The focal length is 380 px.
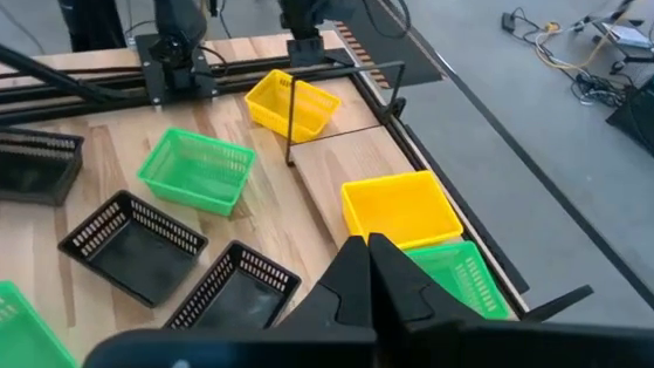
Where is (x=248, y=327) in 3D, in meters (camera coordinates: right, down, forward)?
(-0.107, 0.195, 0.510)

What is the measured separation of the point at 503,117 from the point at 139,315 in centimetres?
237.1

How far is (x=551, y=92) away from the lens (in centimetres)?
263.8

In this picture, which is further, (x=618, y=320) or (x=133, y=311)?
(x=618, y=320)

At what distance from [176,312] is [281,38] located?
0.696 m

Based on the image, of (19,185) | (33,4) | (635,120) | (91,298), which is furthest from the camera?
(635,120)

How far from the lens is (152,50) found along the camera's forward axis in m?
0.655

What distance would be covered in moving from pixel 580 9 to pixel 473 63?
177.0cm

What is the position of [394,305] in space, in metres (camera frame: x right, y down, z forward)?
(0.013, 0.022, 0.070)

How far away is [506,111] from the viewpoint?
2391 mm

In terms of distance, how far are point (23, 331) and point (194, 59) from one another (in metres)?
0.553

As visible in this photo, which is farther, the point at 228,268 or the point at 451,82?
the point at 451,82

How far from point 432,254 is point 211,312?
1.029 ft

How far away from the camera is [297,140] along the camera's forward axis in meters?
0.715

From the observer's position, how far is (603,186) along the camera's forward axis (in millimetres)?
2131

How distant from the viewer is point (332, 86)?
846mm

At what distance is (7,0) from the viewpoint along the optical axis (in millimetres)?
2074

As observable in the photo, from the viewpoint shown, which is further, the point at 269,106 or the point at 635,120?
the point at 635,120

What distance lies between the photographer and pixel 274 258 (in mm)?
581

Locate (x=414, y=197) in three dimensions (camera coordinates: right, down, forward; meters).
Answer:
(0.139, 0.021, 0.596)

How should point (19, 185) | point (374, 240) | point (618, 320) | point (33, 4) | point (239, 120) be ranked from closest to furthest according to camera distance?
point (374, 240) < point (19, 185) < point (239, 120) < point (618, 320) < point (33, 4)

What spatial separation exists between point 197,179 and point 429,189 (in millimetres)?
383

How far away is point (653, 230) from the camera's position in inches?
78.71
